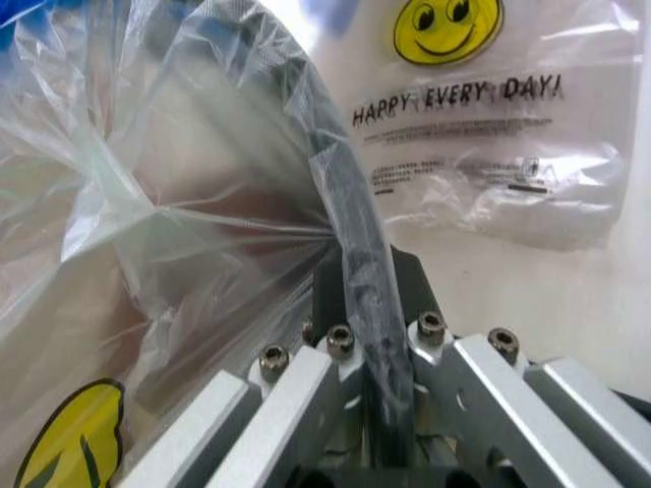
The depth at the surface at column 636, row 61 is 0.25m.
The surface at column 444, row 32 and the surface at column 449, row 154 are 0.10m apart.
Of the surface at column 517, row 197 and the surface at column 603, row 129, the shallower in depth is the surface at column 603, row 129.
